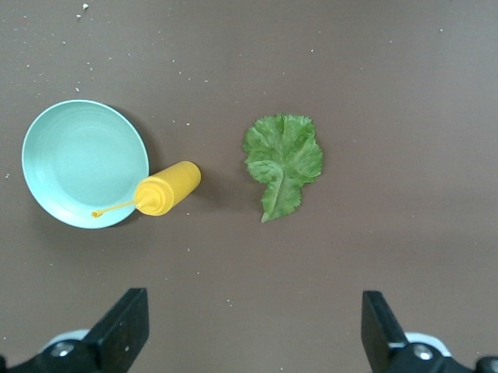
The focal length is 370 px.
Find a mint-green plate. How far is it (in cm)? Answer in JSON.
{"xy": [84, 153], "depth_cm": 57.0}
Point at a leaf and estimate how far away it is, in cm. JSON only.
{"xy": [283, 151], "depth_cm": 54.9}
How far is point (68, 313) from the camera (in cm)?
62.1
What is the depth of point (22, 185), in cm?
58.8
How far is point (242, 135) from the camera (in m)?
0.559
